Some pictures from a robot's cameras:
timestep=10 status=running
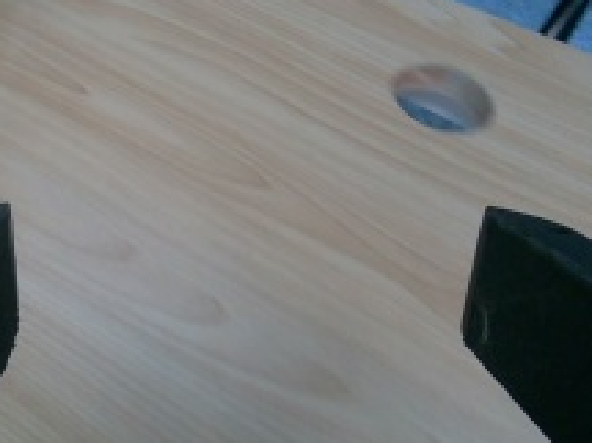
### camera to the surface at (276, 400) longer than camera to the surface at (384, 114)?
no

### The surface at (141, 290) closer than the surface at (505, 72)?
yes

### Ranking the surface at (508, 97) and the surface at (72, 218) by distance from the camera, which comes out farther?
Looks like the surface at (508, 97).

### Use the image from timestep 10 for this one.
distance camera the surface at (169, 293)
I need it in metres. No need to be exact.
Depth: 0.22 m.

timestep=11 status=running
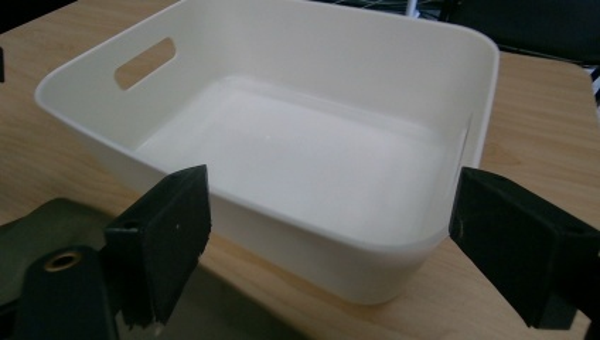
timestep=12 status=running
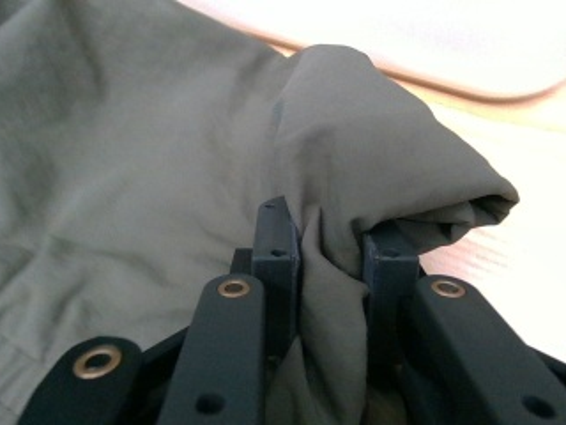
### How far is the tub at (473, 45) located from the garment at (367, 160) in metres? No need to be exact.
approx 0.13 m

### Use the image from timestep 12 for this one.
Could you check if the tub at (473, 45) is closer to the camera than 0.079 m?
no

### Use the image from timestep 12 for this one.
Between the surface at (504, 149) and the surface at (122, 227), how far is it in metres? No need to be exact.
It's about 0.15 m.

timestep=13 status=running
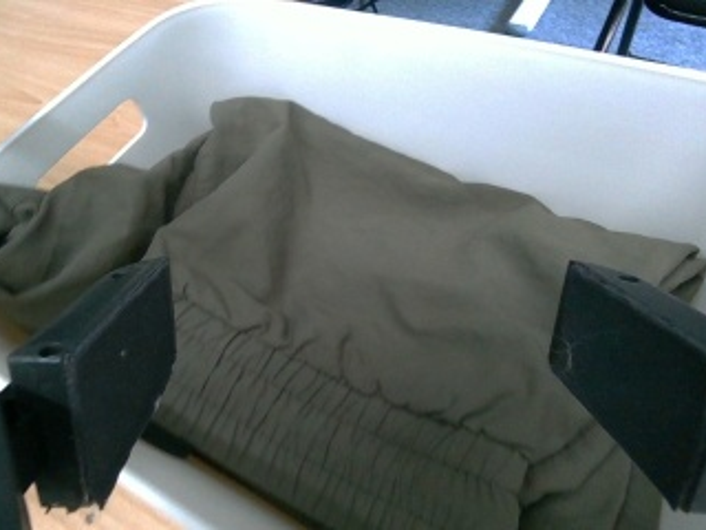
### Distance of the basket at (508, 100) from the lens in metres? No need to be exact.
The basket at (508, 100) sits about 0.21 m away.

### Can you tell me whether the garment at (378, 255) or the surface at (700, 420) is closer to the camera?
The surface at (700, 420).

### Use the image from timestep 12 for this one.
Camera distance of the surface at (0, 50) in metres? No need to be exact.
It's about 0.16 m away.

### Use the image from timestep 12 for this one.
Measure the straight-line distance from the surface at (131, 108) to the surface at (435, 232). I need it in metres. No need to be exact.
My estimate is 0.13 m.

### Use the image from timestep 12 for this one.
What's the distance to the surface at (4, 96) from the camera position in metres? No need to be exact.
That's 0.16 m.

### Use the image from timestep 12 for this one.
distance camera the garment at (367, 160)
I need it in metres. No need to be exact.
The camera is 0.09 m from the garment at (367, 160).

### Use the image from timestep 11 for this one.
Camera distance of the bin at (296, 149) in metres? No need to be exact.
About 0.28 m.

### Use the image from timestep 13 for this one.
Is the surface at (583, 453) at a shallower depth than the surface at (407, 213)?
yes

